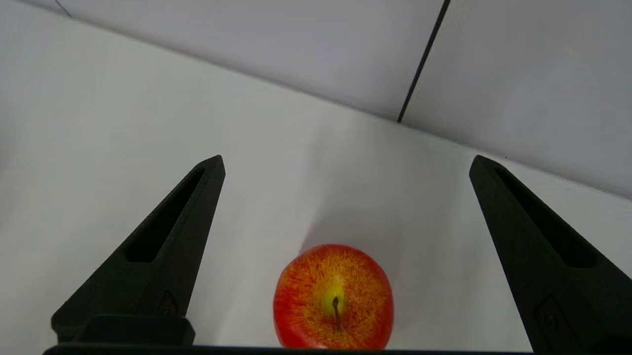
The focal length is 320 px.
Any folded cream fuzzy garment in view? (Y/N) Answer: N
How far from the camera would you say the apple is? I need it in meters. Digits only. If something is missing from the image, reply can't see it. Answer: 0.159
